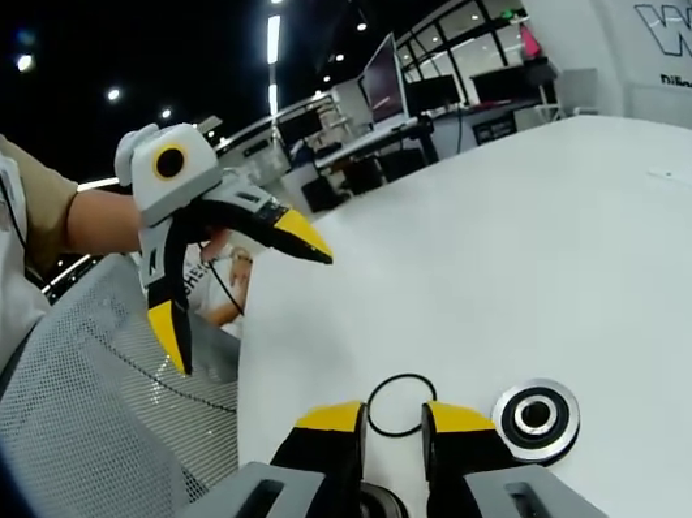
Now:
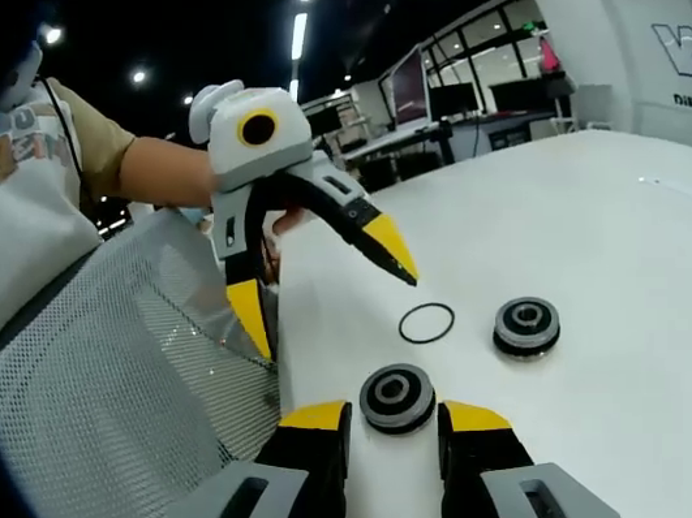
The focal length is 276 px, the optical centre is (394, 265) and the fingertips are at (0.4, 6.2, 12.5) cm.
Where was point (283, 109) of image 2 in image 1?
[189, 141]
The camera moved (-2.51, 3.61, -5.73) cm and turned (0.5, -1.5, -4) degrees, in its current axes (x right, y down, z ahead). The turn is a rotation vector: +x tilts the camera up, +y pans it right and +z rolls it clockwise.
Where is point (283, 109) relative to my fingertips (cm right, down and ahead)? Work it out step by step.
In image 1: (189, 141)
Lens distortion: too large to triangulate
Depth: about 15.1 cm
Right of the camera: about -7.3 cm
Down from the camera: about -10.3 cm
From the fingertips = (right, down, depth) - fingertips = (-7.3, -10.3, 15.1) - (0.4, 6.2, 12.5) = (-7.7, -16.5, 2.6) cm
Is that point where the fingertips would close? no
